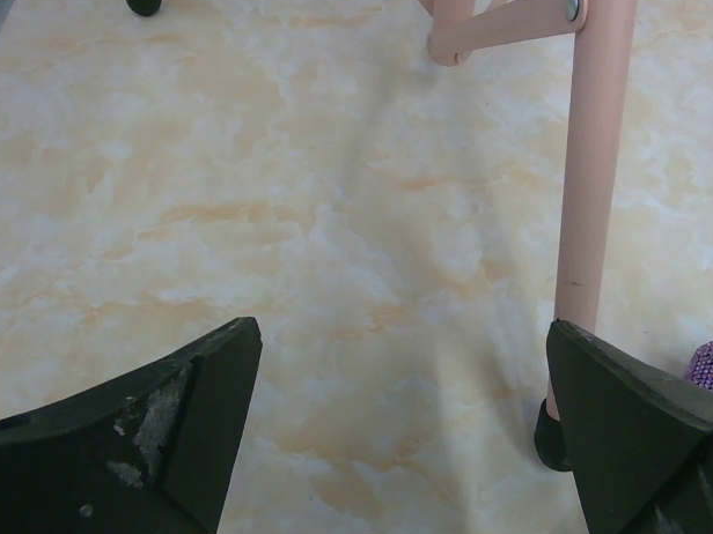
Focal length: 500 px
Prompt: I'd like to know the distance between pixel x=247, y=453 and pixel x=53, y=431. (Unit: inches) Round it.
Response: approx. 5 in

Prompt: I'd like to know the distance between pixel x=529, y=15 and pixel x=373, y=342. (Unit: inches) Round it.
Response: approx. 5 in

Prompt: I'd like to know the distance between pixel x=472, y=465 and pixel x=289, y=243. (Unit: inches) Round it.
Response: approx. 5 in

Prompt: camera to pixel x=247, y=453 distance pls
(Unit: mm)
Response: approx. 196 mm

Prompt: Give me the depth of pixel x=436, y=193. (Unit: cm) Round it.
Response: approx. 25 cm

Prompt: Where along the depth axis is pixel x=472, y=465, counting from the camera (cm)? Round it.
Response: approx. 19 cm

